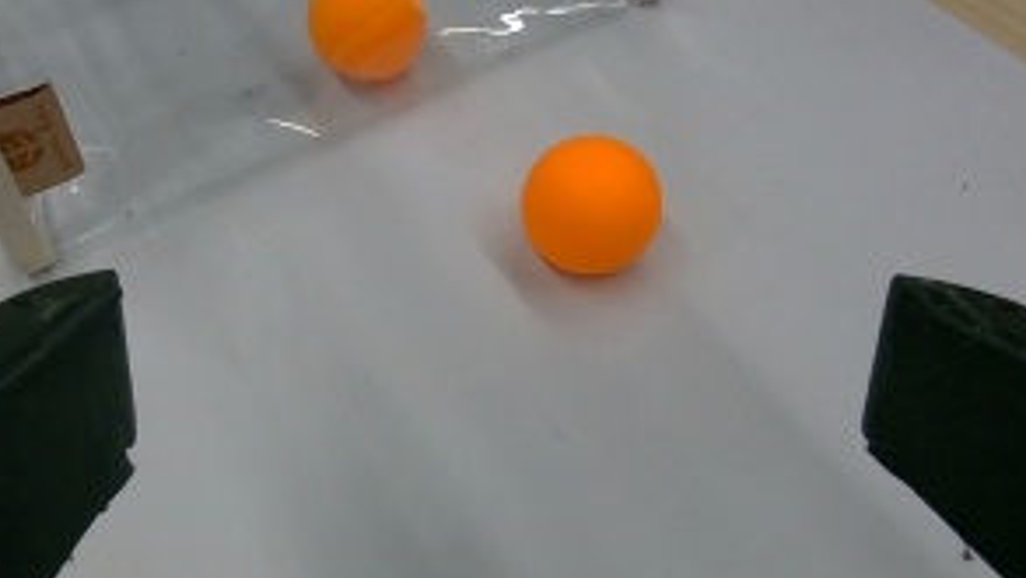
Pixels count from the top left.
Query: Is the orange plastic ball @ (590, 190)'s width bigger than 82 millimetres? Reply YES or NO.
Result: NO
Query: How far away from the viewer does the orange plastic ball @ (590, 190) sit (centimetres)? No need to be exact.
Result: 21 centimetres
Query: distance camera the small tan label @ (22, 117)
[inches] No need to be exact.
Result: 7 inches
